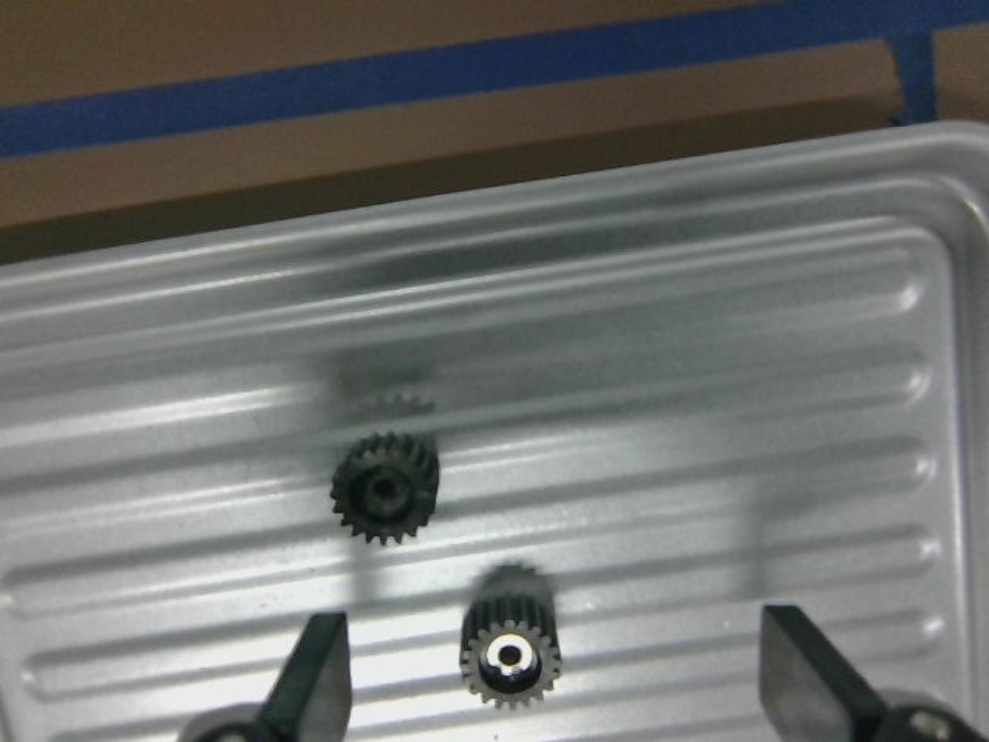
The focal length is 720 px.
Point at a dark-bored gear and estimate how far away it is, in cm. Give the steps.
Location: (384, 487)
Opposite edges: (378, 541), (390, 433)
Size in the image = sqrt((390 - 378)^2 + (541 - 433)^2) = 109 px
Real size ≈ 2.1 cm
Distance = focal length * real size / size in the image = 720 * 2.1 / 109 = 13.9 cm
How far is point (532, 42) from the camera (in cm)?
14.4
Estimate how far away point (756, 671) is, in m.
0.16
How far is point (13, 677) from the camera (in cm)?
15.9
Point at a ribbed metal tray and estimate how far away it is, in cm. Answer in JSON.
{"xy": [696, 309], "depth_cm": 14.9}
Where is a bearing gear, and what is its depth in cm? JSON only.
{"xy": [510, 657], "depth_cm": 15.1}
